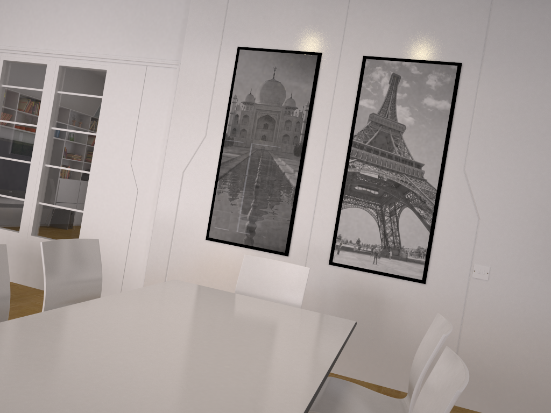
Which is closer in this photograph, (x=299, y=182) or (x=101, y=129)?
(x=299, y=182)

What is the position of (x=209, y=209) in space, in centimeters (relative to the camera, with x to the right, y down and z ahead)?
(-61, 12, 434)

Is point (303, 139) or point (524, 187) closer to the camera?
point (524, 187)

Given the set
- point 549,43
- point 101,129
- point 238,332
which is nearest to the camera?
point 238,332

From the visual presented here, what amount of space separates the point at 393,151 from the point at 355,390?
209 cm

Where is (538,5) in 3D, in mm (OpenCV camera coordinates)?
(2018, -1467, 3656)

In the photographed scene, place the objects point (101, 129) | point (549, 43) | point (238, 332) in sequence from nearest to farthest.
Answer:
point (238, 332) → point (549, 43) → point (101, 129)

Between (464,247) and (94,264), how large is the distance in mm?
2701

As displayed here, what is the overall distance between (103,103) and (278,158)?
205cm

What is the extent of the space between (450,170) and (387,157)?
0.50 m

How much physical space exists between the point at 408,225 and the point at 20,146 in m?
4.18

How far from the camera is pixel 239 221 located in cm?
424

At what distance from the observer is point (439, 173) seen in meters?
3.79

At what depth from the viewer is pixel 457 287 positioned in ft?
12.2

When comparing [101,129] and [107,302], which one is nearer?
[107,302]

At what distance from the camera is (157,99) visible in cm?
473

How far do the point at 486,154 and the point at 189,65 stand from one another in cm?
272

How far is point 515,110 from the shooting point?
3665 millimetres

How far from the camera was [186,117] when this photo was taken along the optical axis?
445 cm

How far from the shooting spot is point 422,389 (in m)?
1.76

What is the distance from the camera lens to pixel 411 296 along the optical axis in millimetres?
3815

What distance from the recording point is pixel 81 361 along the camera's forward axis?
158cm

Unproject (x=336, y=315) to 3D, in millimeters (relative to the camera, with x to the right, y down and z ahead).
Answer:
(504, 996, 3975)
